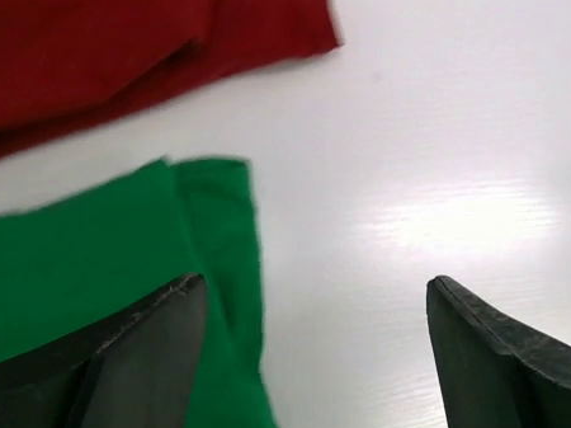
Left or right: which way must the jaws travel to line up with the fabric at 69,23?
left
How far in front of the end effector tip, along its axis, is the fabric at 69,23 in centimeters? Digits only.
17.4
